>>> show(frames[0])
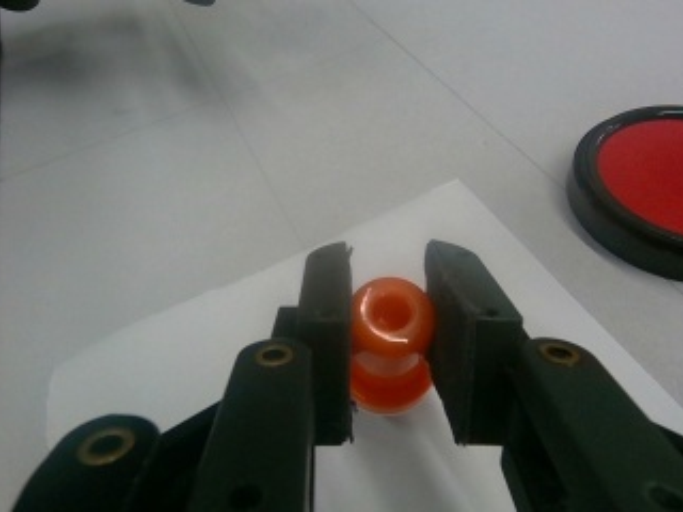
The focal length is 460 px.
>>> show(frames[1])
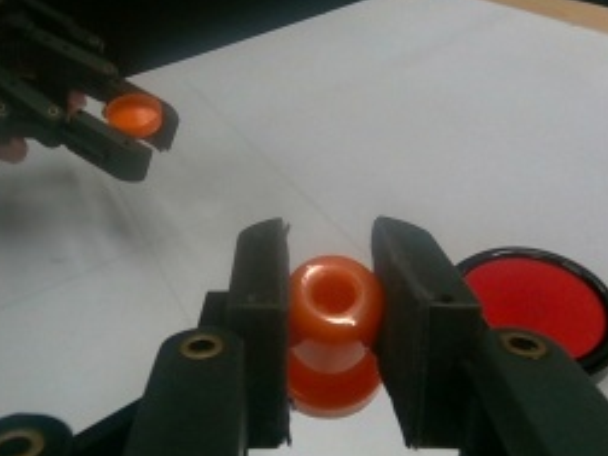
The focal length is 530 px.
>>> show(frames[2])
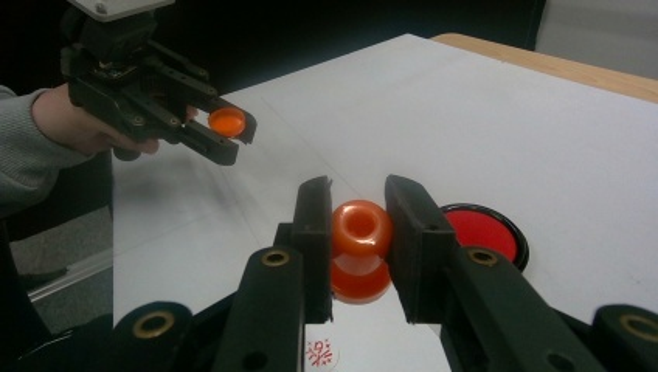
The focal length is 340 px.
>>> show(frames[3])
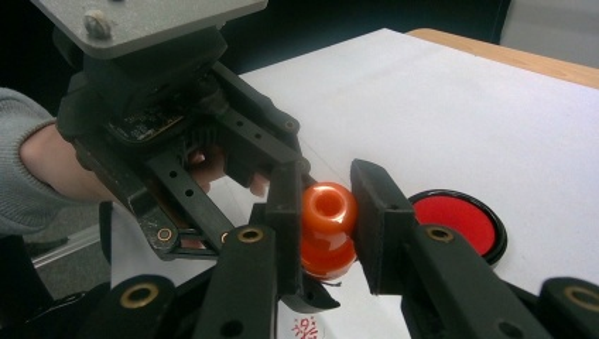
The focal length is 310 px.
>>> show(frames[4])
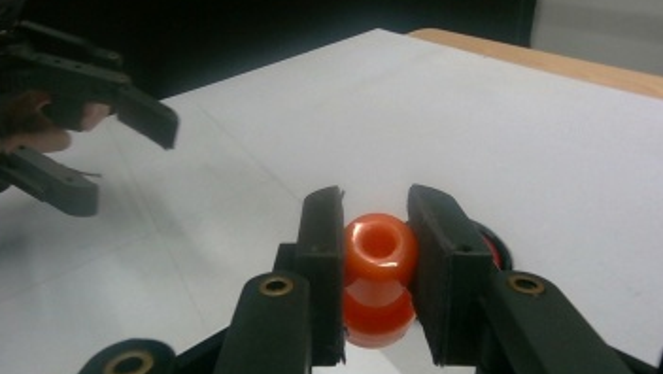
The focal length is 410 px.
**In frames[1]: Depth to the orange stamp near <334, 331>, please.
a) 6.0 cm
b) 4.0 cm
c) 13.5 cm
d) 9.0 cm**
d

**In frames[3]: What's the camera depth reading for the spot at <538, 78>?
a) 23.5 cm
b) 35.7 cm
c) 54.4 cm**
b

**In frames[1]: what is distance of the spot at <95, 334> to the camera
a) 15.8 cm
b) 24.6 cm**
b

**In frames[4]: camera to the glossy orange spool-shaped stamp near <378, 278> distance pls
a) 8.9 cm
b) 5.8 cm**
a

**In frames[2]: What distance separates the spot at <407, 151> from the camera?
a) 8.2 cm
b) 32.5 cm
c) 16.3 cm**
b

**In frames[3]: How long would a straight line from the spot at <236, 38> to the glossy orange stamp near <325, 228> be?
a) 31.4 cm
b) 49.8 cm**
b

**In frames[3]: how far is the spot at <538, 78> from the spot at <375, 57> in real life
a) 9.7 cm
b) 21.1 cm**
b

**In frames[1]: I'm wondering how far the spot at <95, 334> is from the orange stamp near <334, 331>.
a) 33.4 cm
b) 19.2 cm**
b

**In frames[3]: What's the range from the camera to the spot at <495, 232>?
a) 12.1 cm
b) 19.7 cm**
b

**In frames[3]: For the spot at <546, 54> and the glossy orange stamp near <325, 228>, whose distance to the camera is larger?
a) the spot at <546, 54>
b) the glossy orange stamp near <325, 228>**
a

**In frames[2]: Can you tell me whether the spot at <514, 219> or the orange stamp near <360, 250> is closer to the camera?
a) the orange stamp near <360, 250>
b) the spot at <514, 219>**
a

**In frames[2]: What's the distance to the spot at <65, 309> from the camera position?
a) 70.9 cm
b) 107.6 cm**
b

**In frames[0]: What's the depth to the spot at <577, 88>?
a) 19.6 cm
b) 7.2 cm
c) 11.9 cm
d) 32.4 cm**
a

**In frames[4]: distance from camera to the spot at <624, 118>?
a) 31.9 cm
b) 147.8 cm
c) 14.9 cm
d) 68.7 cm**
a

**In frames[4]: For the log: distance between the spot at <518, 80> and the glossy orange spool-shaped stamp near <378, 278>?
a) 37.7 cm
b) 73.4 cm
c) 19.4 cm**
a

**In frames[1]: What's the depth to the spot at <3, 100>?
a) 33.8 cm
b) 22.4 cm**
b

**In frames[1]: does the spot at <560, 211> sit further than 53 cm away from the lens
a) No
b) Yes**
a

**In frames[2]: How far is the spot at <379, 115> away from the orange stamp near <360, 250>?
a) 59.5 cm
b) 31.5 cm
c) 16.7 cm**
b

